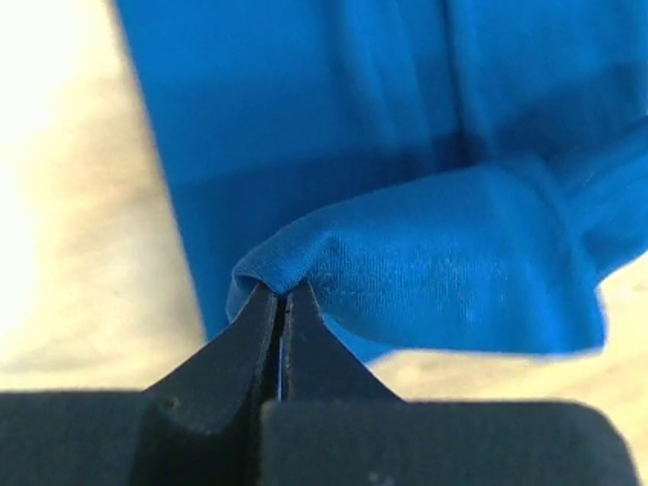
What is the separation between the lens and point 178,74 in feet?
0.640

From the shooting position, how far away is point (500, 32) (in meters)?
0.230

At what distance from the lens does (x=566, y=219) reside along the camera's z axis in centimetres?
16.1

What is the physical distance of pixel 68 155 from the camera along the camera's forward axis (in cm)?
19.4

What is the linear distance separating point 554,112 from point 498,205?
11.9cm

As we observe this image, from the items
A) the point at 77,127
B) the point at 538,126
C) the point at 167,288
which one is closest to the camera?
the point at 77,127

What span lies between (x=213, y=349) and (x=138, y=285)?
13.4 centimetres

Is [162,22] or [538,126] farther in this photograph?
[538,126]

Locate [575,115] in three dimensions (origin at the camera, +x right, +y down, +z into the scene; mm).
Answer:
(108, -55, 256)

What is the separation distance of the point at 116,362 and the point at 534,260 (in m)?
0.156

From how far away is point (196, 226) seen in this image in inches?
8.53

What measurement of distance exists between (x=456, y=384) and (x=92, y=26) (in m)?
0.223

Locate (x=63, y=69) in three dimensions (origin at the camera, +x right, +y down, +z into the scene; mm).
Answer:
(-83, -55, 185)

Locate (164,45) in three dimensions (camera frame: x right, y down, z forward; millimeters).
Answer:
(-52, -65, 191)

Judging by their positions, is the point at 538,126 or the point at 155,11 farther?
the point at 538,126

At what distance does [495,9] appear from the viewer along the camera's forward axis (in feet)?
0.741

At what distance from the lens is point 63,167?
19.5 cm

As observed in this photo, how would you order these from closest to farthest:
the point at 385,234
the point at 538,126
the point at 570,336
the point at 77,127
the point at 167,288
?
1. the point at 385,234
2. the point at 570,336
3. the point at 77,127
4. the point at 167,288
5. the point at 538,126

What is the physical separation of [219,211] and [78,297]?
59 millimetres

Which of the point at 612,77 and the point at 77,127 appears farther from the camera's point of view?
the point at 612,77

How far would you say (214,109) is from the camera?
0.202m

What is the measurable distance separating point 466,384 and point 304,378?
9.09 inches

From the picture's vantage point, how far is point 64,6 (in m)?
0.179
